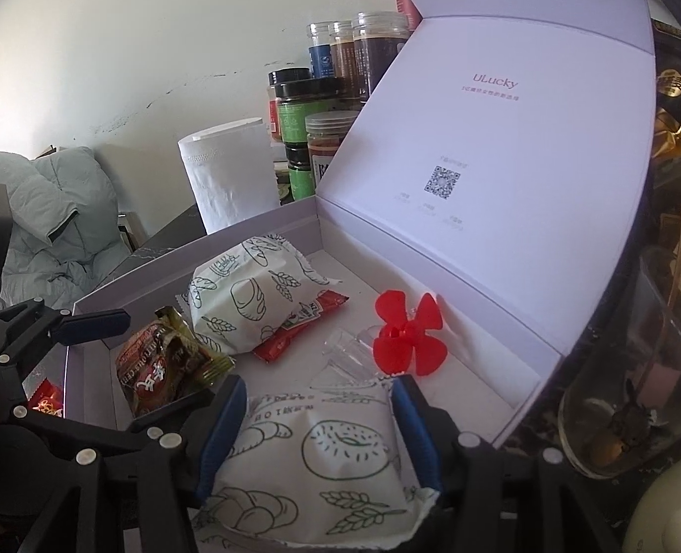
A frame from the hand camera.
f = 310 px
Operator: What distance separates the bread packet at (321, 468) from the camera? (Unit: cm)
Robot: 7 cm
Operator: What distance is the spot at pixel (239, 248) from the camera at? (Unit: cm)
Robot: 20 cm
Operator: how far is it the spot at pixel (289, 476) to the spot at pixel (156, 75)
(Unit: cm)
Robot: 70 cm
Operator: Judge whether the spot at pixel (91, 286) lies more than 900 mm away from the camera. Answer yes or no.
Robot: no
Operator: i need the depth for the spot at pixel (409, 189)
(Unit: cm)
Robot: 19 cm
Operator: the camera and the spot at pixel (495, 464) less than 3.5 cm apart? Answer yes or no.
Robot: no
